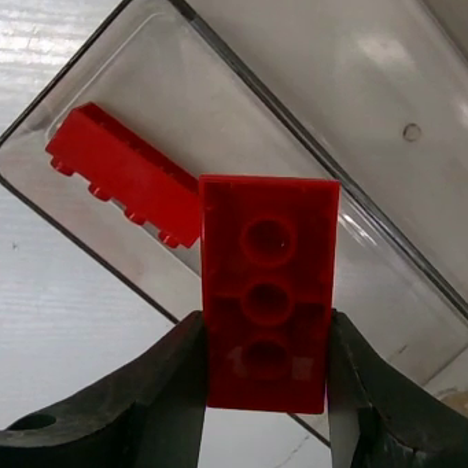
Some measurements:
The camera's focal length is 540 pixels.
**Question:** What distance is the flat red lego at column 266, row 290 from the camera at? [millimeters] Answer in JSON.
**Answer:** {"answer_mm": 135}

